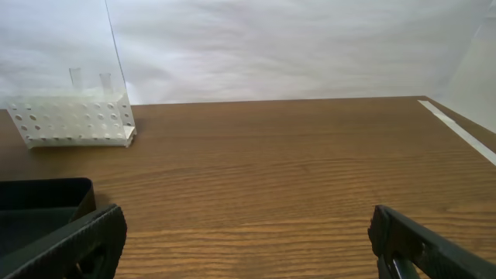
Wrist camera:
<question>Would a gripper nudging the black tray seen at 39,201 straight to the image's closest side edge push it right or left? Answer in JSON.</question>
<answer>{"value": "left"}</answer>
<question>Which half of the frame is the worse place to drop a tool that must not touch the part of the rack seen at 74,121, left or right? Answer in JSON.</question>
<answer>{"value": "left"}</answer>
